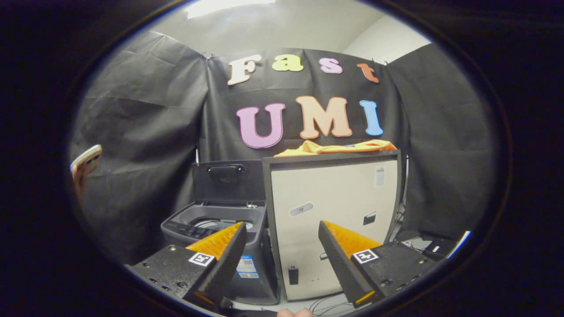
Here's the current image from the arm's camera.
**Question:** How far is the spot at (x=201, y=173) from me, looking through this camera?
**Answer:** about 573 mm

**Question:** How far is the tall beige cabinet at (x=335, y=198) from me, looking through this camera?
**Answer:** about 303 mm

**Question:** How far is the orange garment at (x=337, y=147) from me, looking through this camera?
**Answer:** about 312 mm

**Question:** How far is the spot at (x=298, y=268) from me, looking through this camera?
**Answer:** about 298 mm

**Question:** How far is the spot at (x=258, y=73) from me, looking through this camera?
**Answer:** about 776 mm

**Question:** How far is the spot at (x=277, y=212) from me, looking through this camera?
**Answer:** about 290 mm

